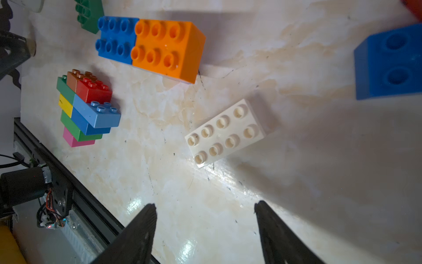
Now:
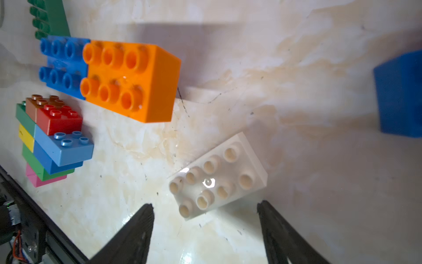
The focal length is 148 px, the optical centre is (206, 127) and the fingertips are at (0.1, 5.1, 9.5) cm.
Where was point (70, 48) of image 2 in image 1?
[124, 25]
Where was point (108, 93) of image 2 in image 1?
[153, 56]
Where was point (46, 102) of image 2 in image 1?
[84, 76]
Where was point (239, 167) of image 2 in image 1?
[244, 123]
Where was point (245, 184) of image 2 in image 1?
[248, 136]
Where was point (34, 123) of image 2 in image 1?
[73, 92]
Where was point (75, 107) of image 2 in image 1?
[106, 82]
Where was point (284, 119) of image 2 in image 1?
[282, 90]
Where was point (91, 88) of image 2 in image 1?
[139, 54]
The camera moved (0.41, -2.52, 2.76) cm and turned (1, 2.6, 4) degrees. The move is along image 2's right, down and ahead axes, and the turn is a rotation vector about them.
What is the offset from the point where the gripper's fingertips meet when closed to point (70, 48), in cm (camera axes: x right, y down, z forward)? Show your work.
In image 1: (124, 25)
Lens distortion: small
Without the rotation = (124, 25) rotated by (-1, -2.6, -4) degrees = (109, 32)
Parallax in x = 109 − 70 = 39 px
Pixels from centre = 109 − 206 = -97 px
Depth = (focal length × move right − pixels from centre × move ahead) ÷ parallax = (148 × 0.41 − (-97) × 2.76) ÷ 39 = (60.68 − (-267.72)) ÷ 39 = 328.4 ÷ 39 = 8.4 cm
Right of the camera ≈ -7.8 cm
Down from the camera ≈ -4.2 cm
Offset = (right, down, depth) − fingertips = (-7.8, -4.2, 8.4) − (0.1, 5.1, 9.5) = (-7.9, -9.3, -1.1) cm
Between the fingers? no
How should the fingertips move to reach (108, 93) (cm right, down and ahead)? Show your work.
In image 1: (153, 56)
Lens distortion: small
Without the rotation = (153, 56) rotated by (-1, -2.6, -4) degrees = (141, 62)
Parallax in x = 141 − 108 = 33 px
Pixels from centre = 141 − 206 = -65 px
Depth = (focal length × move right − pixels from centre × move ahead) ÷ parallax = (148 × 0.41 − (-65) × 2.76) ÷ 33 = (60.68 − (-179.4)) ÷ 33 = 240.08 ÷ 33 = 7.3 cm
Right of the camera = (x − centre x) × depth ÷ focal length = (108 − 206) × 7.3 ÷ 148 = -4.8 cm
Down from the camera = (y − centre y) × depth ÷ focal length = (93 − 127) × 7.3 ÷ 148 = -1.7 cm
Offset = (right, down, depth) − fingertips = (-4.8, -1.7, 7.3) − (0.1, 5.1, 9.5) = (-4.9, -6.8, -2.2) cm
Between the fingers? no
